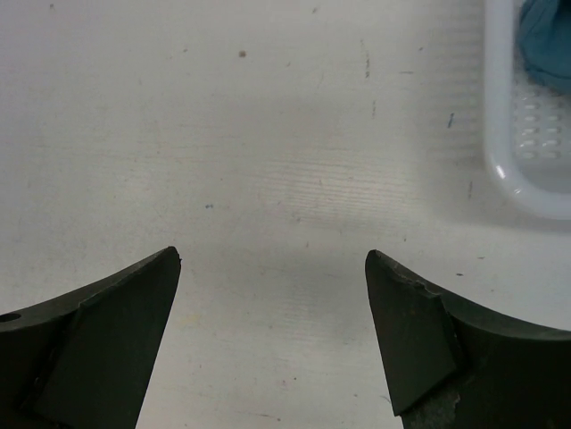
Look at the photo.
### Which one is less deep in the scene, pixel 202,126 or pixel 484,85?
pixel 484,85

### Does pixel 62,226 appear deeper in the image than pixel 463,157? Return a boolean.
True

### Tell me whether pixel 81,23 is closer to the camera than pixel 510,266. Return a boolean.
False

### Tell me the distance from the viewpoint to pixel 362,37. Answer in mm.
296

### Between pixel 362,37 and pixel 202,126, how far is it, in mm?
160

### how far pixel 484,85 from pixel 62,226
Answer in mm.
377

